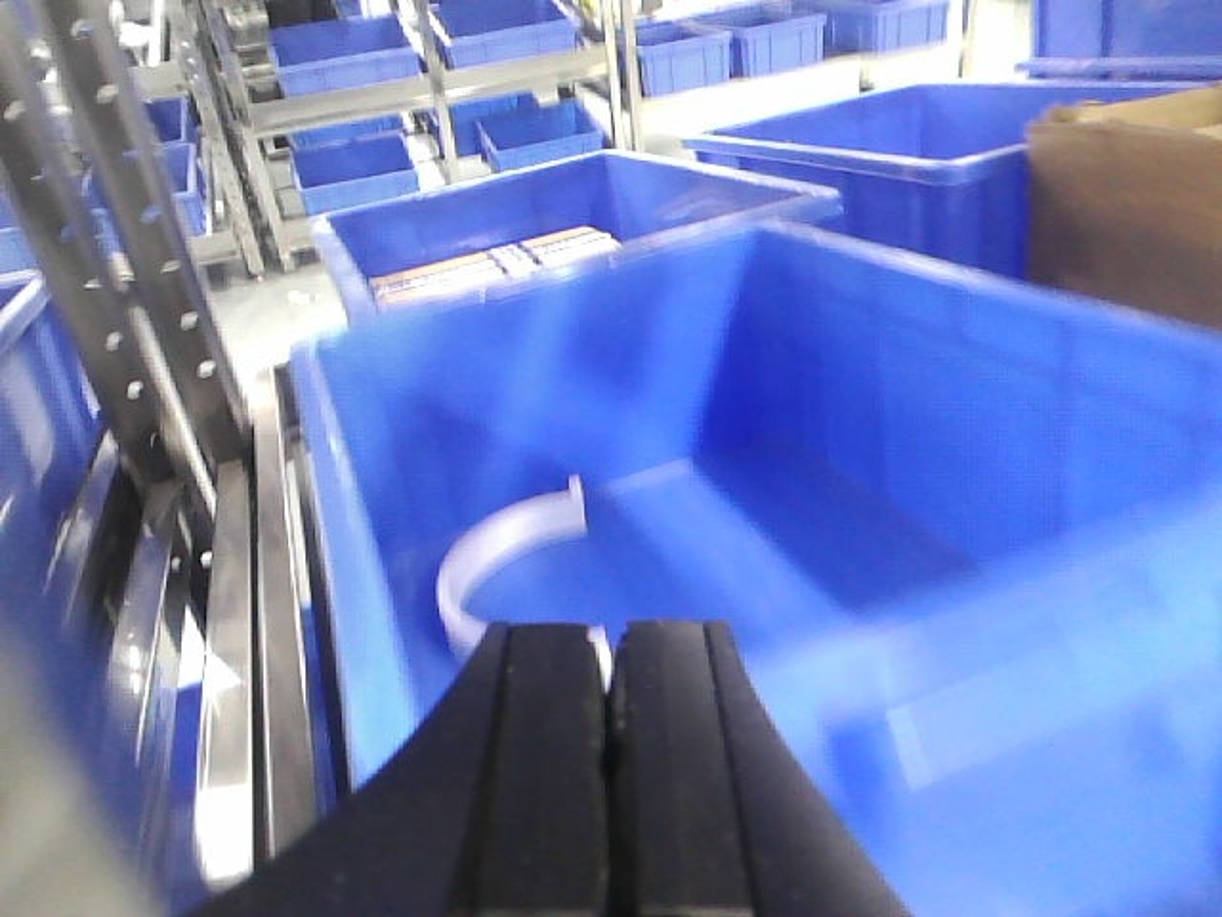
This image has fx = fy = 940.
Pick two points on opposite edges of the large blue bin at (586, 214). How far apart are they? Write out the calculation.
Physical size ≈ 36.9 cm
Edge pixels: (328, 266), (764, 179)
Size in pixels = sqrt((764 - 328)^2 + (266 - 179)^2) = 445 px
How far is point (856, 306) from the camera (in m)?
0.55
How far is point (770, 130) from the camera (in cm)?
107.0
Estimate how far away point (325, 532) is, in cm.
33.8
